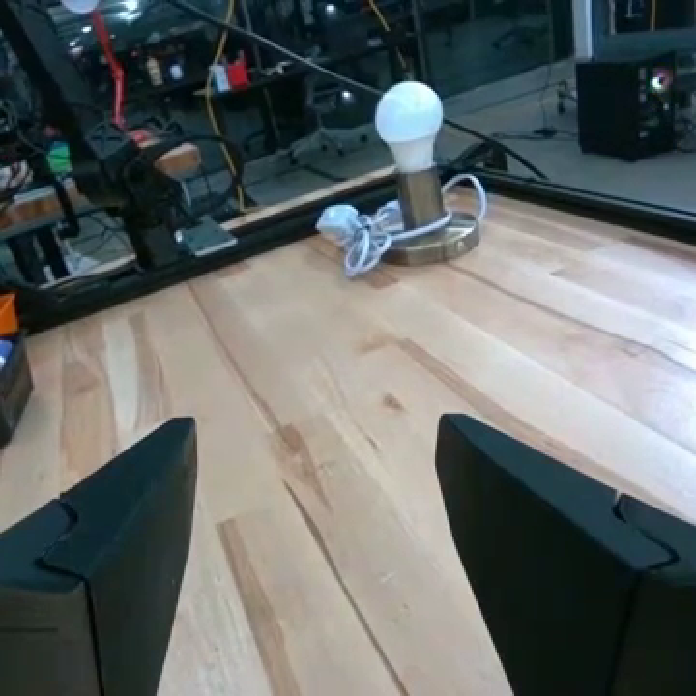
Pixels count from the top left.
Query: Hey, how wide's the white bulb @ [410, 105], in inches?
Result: Best guess: 2.3 inches.
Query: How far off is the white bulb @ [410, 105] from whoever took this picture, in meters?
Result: Estimated at 0.572 meters.
